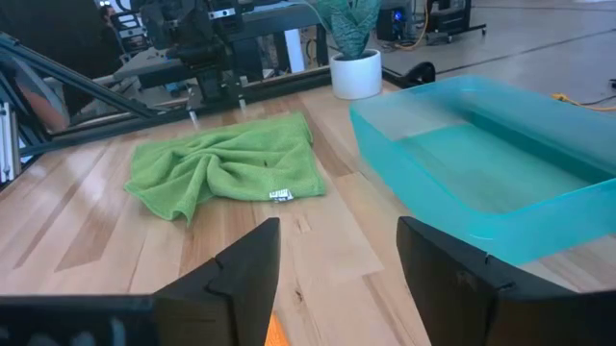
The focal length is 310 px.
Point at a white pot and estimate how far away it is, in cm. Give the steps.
Position in the image: (356, 73)
Edges: (332, 78), (380, 72)
Size in pixels = sqrt((380 - 332)**2 + (78 - 72)**2) = 48 px
True size ~ 9.2 cm
Depth = focal length * true size / size in pixels = 310 * 9.2 / 48 = 59.4 cm
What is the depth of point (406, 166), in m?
0.279
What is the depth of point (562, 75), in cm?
280.3
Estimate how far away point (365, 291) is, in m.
0.242
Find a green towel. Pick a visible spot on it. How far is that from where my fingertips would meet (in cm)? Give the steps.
Where the fingertips would meet: at (337, 227), depth ~ 10.9 cm
Green towel: at (246, 160), depth ~ 45.6 cm
Ahead = object depth - fingertip depth = 45.6 - 10.9 = 34.7 cm
Right of the fingertips ~ -9.8 cm
Down from the fingertips ~ -3.9 cm
Straight-line distance = sqrt(ahead**2 + right**2 + down**2) = sqrt(34.7**2 + (-9.8)**2 + (-3.9)**2) = 36.3 cm
